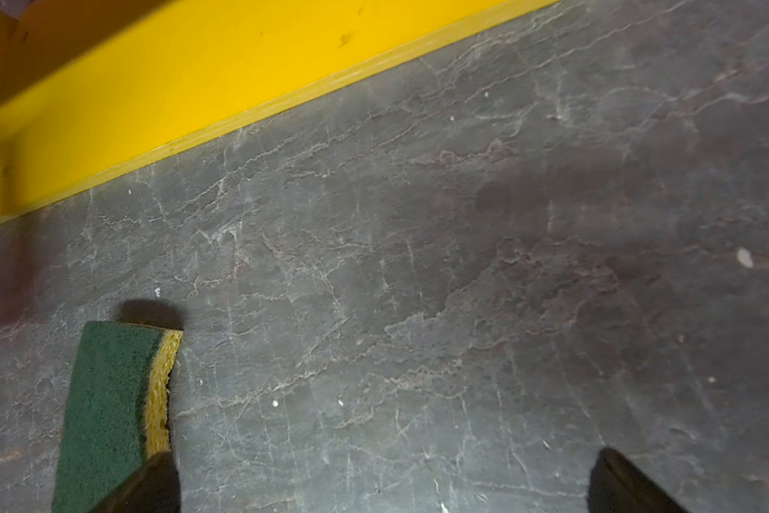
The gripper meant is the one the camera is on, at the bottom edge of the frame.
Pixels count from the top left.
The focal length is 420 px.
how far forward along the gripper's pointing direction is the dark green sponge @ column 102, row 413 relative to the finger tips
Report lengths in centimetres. ~10.6 cm
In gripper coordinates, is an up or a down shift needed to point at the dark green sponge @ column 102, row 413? down
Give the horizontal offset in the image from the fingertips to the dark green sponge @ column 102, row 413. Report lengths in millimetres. left: 154 mm
